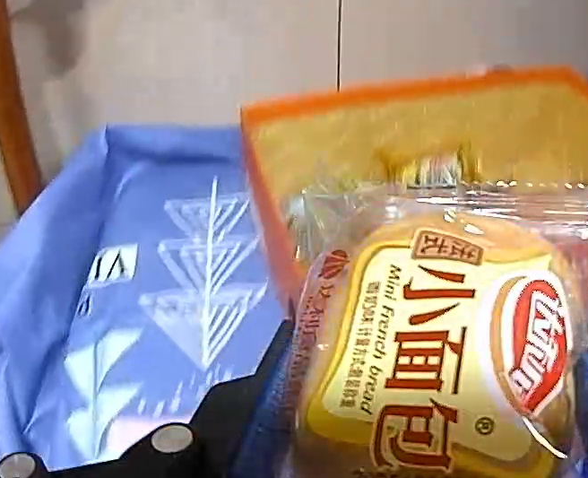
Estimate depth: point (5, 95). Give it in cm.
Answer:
39.9 centimeters.
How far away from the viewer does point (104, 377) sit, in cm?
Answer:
39.7 centimeters.
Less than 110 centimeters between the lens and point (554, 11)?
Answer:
Yes.
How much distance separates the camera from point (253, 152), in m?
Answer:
0.406 meters.
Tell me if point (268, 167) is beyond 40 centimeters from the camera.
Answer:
Yes.
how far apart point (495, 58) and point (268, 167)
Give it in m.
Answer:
0.323 meters.
